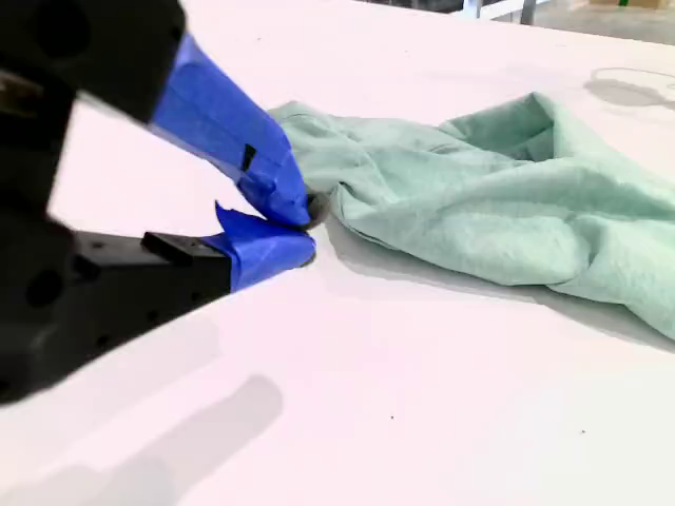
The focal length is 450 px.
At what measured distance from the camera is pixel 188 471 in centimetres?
13.8

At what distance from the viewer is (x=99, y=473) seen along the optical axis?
13.8 centimetres

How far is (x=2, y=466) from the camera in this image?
140 mm
